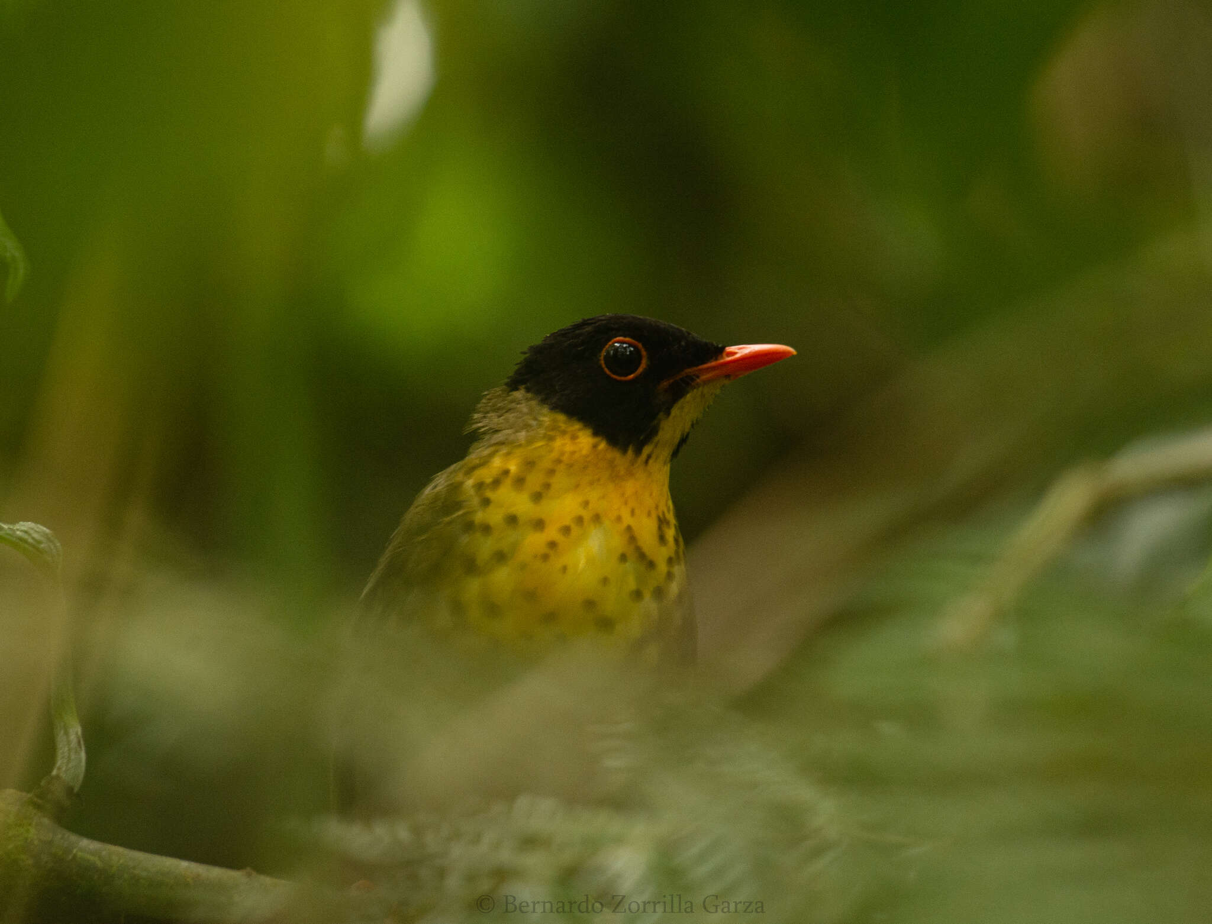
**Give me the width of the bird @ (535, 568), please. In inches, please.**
Roughly 2.3 inches.

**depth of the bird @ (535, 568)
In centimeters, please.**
Looks like 32.8 centimeters.

